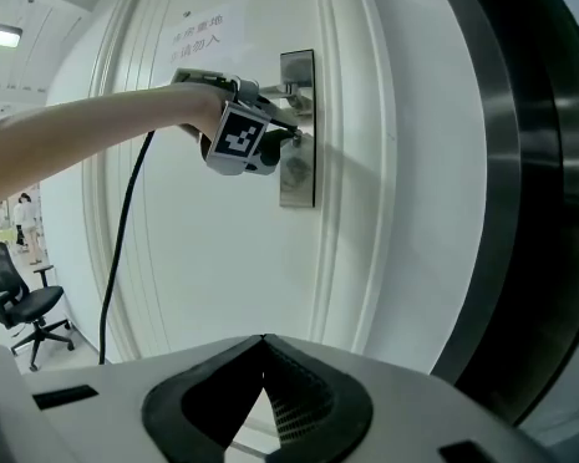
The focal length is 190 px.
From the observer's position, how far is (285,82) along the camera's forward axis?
1.070ft

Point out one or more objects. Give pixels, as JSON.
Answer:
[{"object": "lock plate", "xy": [296, 127]}, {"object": "black cable", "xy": [121, 227]}]

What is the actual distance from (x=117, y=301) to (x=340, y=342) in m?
0.899

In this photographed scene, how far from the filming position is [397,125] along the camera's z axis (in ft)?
0.895

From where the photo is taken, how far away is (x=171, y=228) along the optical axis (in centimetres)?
45.7

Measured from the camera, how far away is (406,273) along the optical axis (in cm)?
30.4

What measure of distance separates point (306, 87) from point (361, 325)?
0.455 meters

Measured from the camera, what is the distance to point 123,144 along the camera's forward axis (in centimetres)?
46.5

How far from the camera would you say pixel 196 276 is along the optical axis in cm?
45.8

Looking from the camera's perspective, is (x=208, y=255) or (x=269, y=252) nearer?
(x=269, y=252)

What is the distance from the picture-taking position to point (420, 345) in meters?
0.310

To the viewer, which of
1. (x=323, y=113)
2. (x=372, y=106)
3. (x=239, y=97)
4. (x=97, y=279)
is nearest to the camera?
(x=239, y=97)

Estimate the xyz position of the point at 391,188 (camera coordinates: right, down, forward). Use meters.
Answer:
(0.154, -0.065, 0.269)

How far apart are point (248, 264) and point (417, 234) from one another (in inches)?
13.27

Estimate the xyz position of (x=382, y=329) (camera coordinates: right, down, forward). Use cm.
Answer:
(18.6, 18.6, 32.5)

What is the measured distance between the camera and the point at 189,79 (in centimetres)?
16.9

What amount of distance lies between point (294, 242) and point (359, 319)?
0.191 m

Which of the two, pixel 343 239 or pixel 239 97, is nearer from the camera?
pixel 239 97
